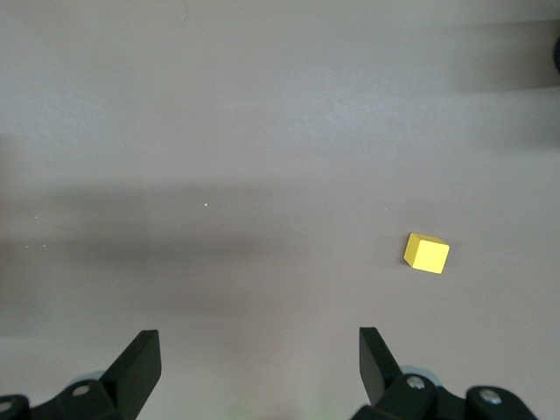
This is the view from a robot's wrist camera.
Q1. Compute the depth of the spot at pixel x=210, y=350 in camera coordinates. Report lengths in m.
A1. 0.648 meters

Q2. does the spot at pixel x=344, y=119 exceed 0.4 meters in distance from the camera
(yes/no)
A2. yes

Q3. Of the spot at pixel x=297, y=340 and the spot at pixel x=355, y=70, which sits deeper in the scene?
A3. the spot at pixel x=297, y=340

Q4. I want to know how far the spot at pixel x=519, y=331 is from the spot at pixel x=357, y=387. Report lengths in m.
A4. 0.316 meters

